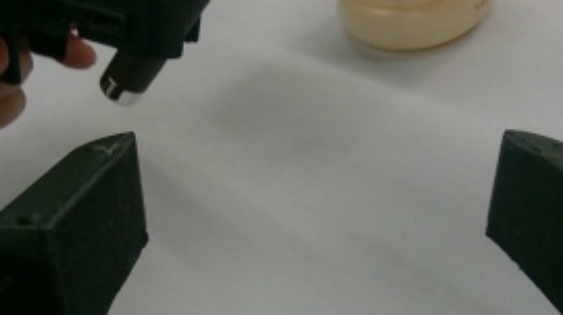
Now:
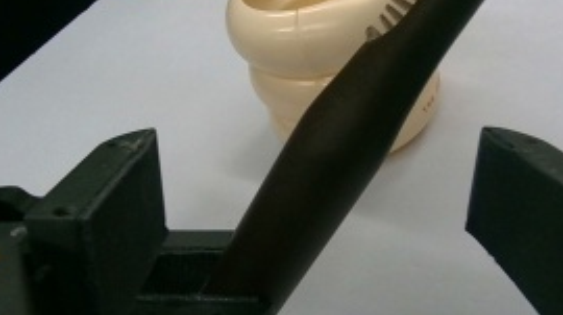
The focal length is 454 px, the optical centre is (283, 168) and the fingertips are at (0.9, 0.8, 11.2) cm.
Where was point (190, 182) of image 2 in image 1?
[256, 55]
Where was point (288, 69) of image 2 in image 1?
out of view
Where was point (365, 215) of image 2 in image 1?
[404, 89]
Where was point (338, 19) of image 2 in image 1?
out of view
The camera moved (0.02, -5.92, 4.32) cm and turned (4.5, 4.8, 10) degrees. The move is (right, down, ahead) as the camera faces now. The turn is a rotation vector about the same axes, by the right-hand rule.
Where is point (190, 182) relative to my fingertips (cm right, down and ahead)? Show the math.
Match in image 1: (256, 55)
Lens distortion: small
Without the rotation = (256, 55) rotated by (-4.5, -4.8, -10) degrees = (202, 101)
Disparity in y = 101 - 182 = -81 px
Pixels from centre = 101 - 168 = -67 px
Depth = (focal length * move down - pixels from centre * move ahead) / disparity = (454 * (-5.92) - (-67) * 4.32) / (-81) = (-2687.68 - (-289.44)) / (-81) = -2398.24 / (-81) = 29.6 cm
Right of the camera = (x - centre x) * depth / focal length = (190 - 283) * 29.6 / 454 = -6.1 cm
Down from the camera = (y - centre y) * depth / focal length = (182 - 168) * 29.6 / 454 = 0.9 cm
Offset = (right, down, depth) - fingertips = (-6.1, 0.9, 29.6) - (0.9, 0.8, 11.2) = (-7.0, 0.1, 18.4) cm
Between the fingers? no
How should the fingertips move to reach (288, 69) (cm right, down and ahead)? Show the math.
Match in image 1: out of view, so can't triangulate
Depth ~ 20.8 cm
Right of the camera = (x - centre x) * depth / focal length = (288 - 283) * 20.8 / 454 = 0.2 cm
Down from the camera = (y - centre y) * depth / focal length = (69 - 168) * 20.8 / 454 = -4.5 cm
Offset = (right, down, depth) - fingertips = (0.2, -4.5, 20.8) - (0.9, 0.8, 11.2) = (-0.7, -5.3, 9.6) cm
Between the fingers? no
